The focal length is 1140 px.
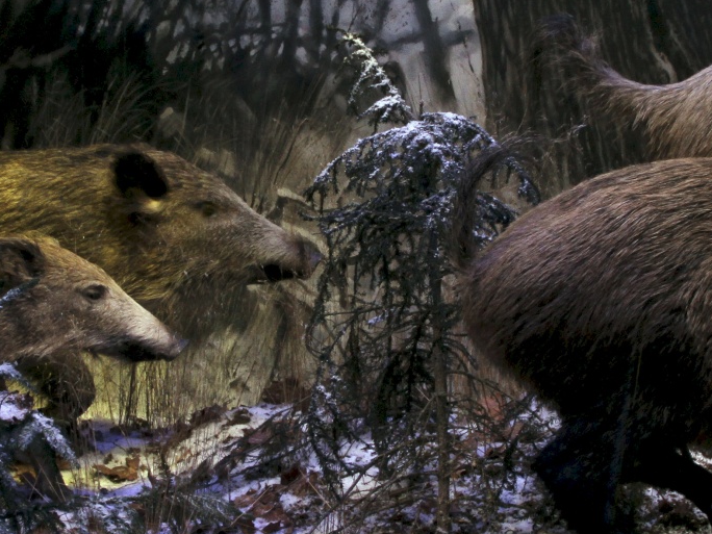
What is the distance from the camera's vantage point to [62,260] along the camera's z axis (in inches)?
154

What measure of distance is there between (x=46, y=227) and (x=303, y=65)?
124 centimetres

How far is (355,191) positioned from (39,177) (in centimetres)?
154

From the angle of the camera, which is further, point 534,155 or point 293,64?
point 293,64

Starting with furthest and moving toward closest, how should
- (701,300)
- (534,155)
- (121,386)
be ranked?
(121,386) → (534,155) → (701,300)

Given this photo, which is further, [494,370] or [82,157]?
[82,157]

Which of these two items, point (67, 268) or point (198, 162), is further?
point (198, 162)

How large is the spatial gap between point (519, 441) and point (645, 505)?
0.42 meters

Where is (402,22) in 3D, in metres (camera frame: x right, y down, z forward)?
(0.19, -1.01, 4.68)

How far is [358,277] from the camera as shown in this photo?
3151 millimetres

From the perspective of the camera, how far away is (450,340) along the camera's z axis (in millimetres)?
3089

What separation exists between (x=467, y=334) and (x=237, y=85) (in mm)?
2239

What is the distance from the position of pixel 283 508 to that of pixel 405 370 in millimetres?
593

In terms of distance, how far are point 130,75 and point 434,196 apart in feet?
7.20

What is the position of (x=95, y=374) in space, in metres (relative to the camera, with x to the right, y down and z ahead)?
(-0.96, 0.40, 4.31)

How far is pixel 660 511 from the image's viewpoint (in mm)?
3219

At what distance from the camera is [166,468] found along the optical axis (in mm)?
3376

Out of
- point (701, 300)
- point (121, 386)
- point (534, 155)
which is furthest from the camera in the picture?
point (121, 386)

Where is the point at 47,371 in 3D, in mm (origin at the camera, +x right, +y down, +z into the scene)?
(-1008, 341, 3822)

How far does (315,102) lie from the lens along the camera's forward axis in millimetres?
4710

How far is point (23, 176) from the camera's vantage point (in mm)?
4292

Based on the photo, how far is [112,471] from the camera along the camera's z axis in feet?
11.7

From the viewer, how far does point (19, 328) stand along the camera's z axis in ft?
12.1
